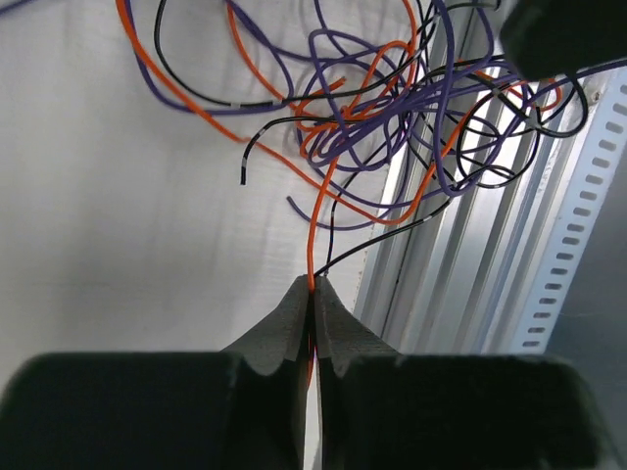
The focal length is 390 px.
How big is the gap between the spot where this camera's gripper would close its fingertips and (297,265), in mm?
41

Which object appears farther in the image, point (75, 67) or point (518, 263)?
point (518, 263)

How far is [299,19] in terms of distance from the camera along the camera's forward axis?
0.15 m

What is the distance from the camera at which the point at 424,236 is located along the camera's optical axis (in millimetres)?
213

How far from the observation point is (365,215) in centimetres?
19.0

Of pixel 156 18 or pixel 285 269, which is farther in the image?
pixel 285 269

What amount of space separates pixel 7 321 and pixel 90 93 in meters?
0.10

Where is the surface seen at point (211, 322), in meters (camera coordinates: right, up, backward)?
(-0.050, -0.039, -0.182)

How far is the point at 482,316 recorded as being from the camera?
24.7cm

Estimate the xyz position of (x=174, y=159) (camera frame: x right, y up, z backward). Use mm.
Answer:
(-57, 33, -154)

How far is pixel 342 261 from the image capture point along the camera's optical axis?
0.650ft

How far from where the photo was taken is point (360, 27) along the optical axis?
6.51 inches

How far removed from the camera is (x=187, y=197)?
0.527 ft

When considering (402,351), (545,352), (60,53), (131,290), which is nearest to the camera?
(60,53)

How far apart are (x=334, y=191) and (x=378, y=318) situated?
8.0cm

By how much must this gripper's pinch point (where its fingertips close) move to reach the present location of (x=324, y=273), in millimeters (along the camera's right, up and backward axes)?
(6, 1, -44)

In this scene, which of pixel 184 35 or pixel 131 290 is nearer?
pixel 184 35

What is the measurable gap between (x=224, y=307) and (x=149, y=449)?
0.16m

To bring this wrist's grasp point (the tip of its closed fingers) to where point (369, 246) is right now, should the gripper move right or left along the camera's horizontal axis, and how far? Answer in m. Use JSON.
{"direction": "right", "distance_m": 0.030}

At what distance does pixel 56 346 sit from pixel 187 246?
0.224ft

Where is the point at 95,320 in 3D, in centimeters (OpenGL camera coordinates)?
(-9.4, -3.4, -16.2)

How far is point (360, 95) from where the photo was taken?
0.563 feet

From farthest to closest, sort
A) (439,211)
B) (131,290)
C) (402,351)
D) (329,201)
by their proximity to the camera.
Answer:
(402,351) > (439,211) > (329,201) > (131,290)

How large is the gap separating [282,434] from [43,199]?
0.14 meters

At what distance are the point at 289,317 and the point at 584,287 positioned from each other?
0.883 ft

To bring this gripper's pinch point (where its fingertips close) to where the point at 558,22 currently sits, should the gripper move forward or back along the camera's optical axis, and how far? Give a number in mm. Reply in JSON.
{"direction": "back", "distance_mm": 99}

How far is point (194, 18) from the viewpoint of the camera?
0.14m
